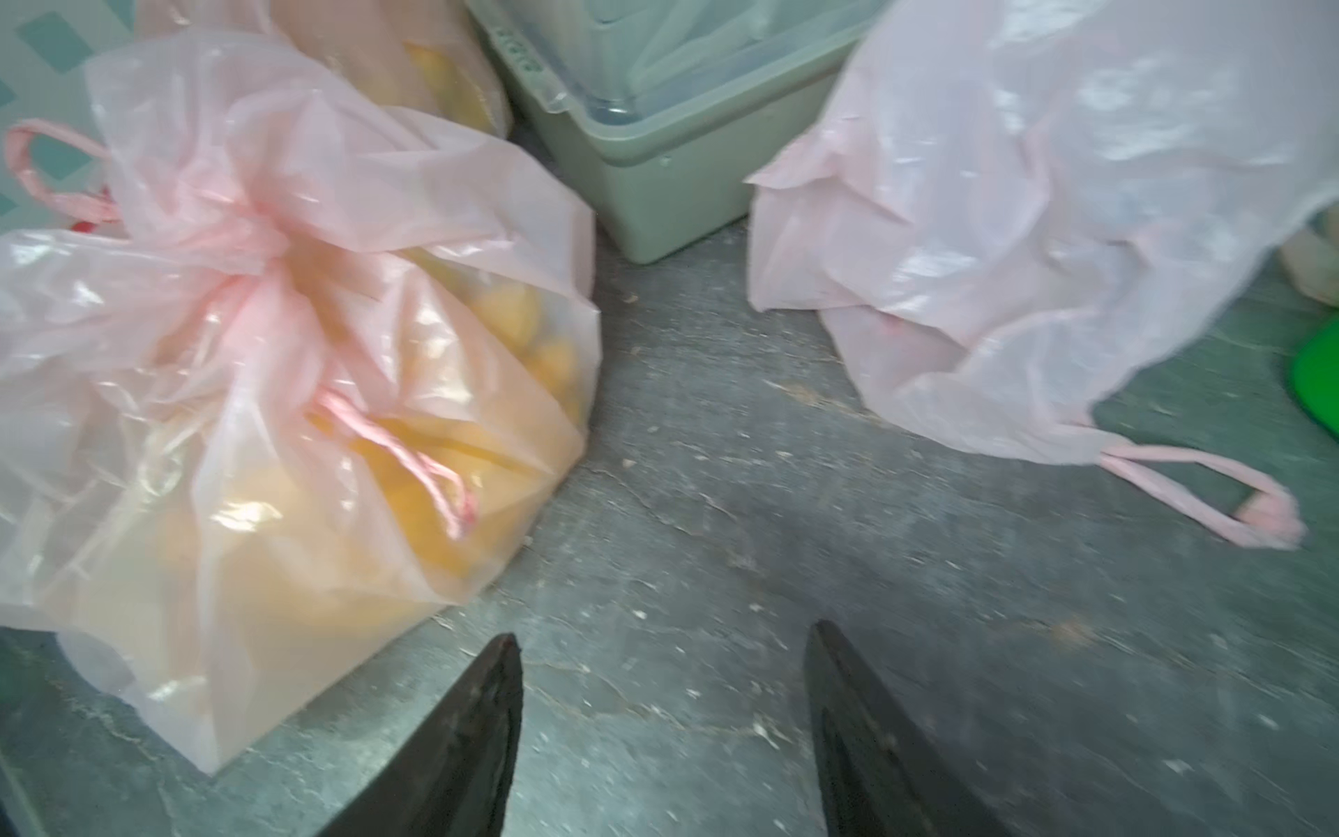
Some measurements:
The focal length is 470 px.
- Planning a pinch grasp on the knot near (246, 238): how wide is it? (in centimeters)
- 1.6 cm
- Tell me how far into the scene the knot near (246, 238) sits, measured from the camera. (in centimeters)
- 13.6 cm
